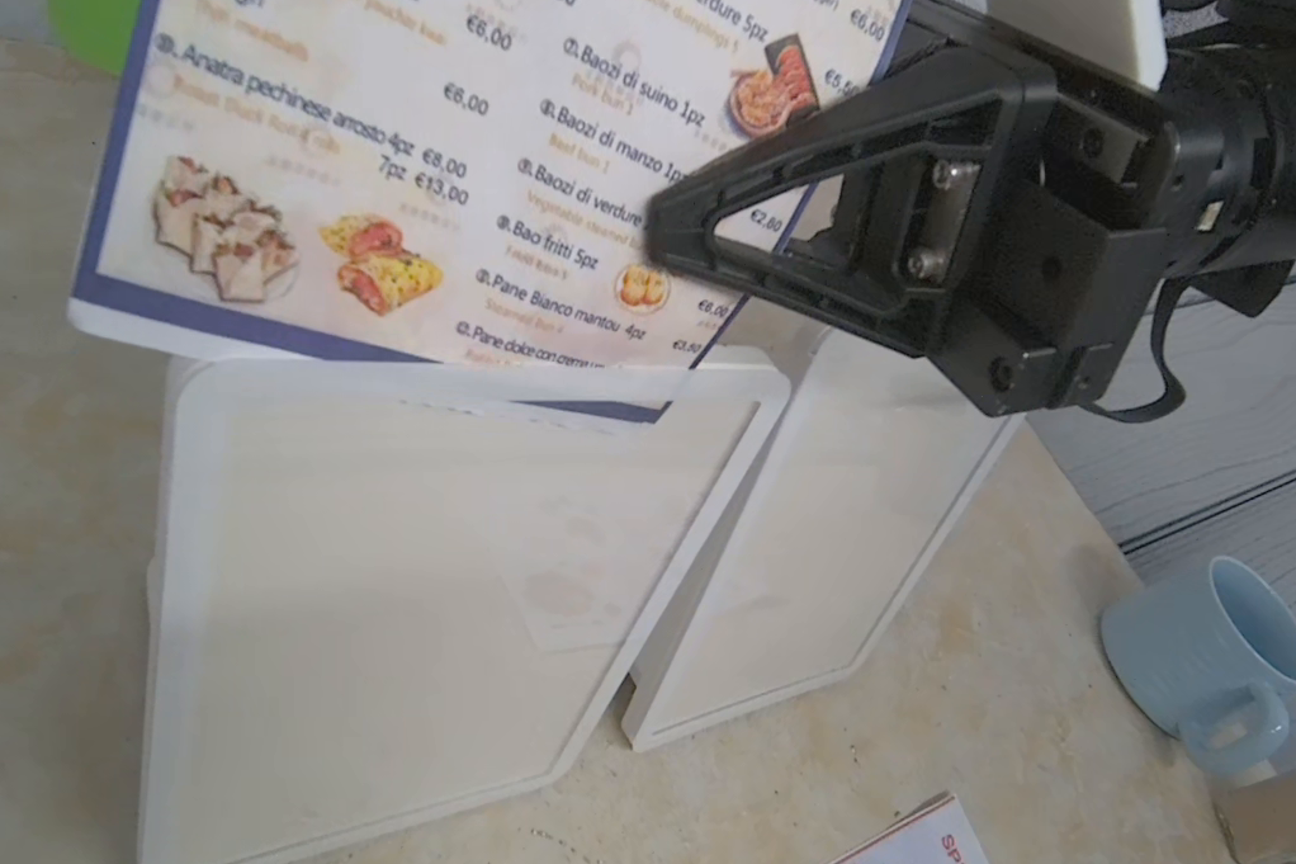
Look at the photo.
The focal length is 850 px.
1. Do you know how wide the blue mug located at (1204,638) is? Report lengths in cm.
12.3 cm
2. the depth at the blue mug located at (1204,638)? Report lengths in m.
0.554 m
